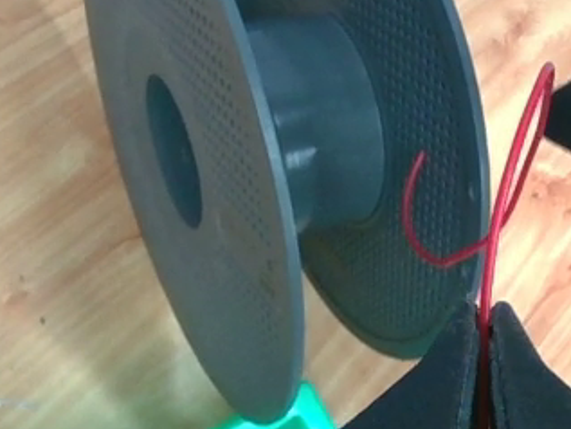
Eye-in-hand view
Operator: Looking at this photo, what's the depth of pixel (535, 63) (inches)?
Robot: 18.5 in
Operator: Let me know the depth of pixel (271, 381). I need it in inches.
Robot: 9.7 in
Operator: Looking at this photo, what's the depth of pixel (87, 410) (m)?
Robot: 0.364 m
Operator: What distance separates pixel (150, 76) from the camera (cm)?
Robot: 28.0 cm
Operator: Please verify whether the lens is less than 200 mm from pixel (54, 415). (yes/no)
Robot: no
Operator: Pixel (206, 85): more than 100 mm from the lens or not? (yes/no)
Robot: yes
